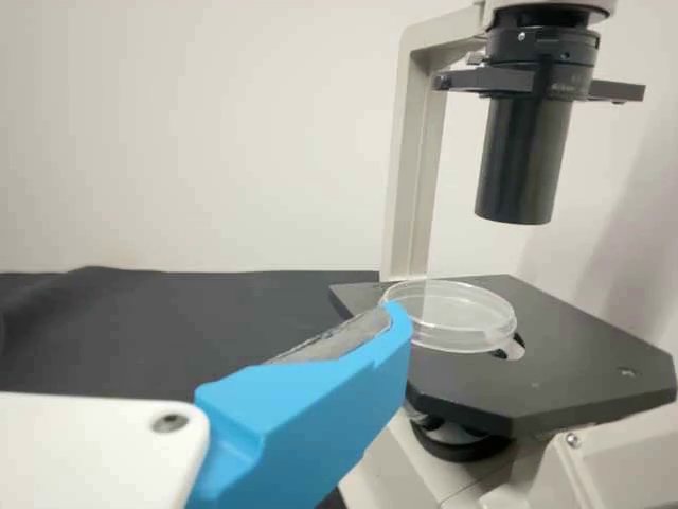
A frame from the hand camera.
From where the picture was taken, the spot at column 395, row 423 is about 0.351 m away.
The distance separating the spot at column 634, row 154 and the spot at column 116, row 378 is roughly 0.582 m.
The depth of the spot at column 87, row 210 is 0.871 m.
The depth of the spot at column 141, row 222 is 0.890 m.
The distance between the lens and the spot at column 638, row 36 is 0.372 m.
